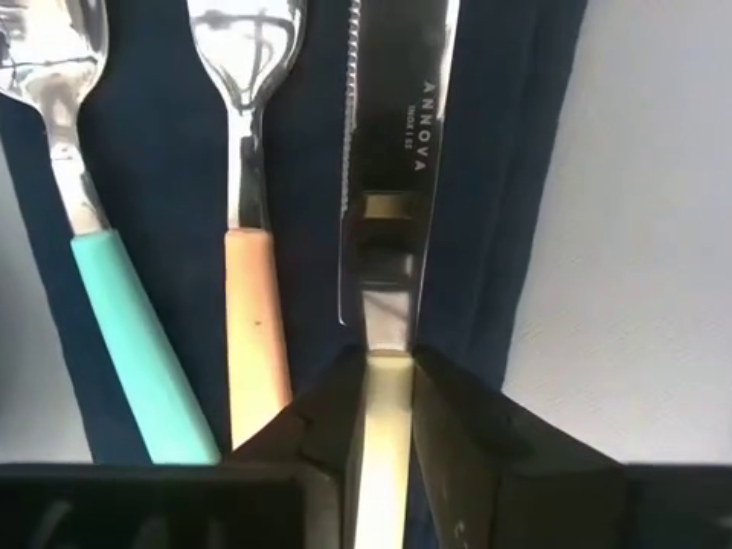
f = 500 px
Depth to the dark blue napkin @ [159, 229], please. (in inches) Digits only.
4.3

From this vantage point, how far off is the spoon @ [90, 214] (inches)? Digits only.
4.1

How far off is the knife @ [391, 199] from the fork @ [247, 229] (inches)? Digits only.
1.2

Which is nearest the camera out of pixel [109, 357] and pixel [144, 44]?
pixel [144, 44]

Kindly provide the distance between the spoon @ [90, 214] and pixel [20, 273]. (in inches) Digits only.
1.6

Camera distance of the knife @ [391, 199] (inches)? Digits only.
3.9

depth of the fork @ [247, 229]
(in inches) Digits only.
4.0

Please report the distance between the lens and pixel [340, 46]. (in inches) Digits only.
3.6

